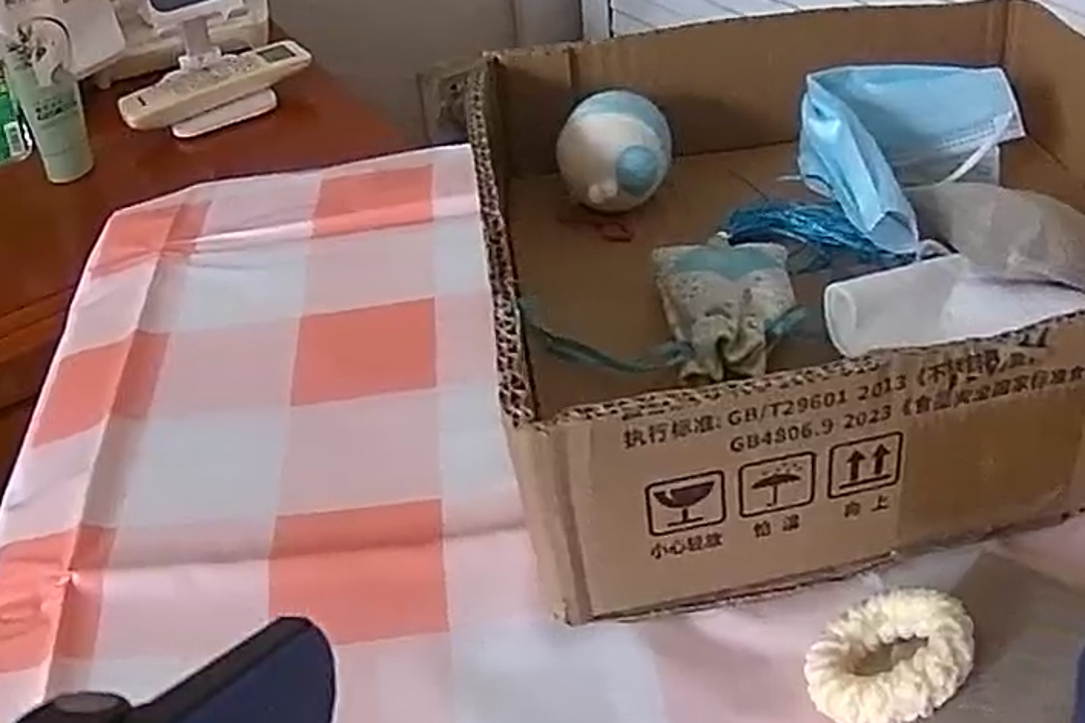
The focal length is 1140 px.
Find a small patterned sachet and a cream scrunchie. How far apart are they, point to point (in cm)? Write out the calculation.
Small patterned sachet: at (729, 320), depth ≈ 36.2 cm
Cream scrunchie: at (890, 657), depth ≈ 28.7 cm
Difference in the image plane ≈ 9.9 cm
Depth difference = 36.2 - 28.7 = 7.5 cm
Total distance = √(difference in the image plane² + depth difference²) = √(9.9² + 7.5²) = 12.4 cm
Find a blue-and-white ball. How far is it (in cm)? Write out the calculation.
Location: (617, 151)
Opposite edges: (571, 193), (657, 107)
Size in pixels = √((657 - 571)² + (193 - 107)²) = 122 px
Actual size ≈ 4.8 cm
Distance = focal length · actual size / size in pixels = 1140 · 4.8 / 122 = 44.9 cm
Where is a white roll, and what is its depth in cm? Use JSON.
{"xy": [898, 312], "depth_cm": 37.0}
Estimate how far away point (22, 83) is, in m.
0.608
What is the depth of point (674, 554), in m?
0.301
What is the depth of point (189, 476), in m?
0.361
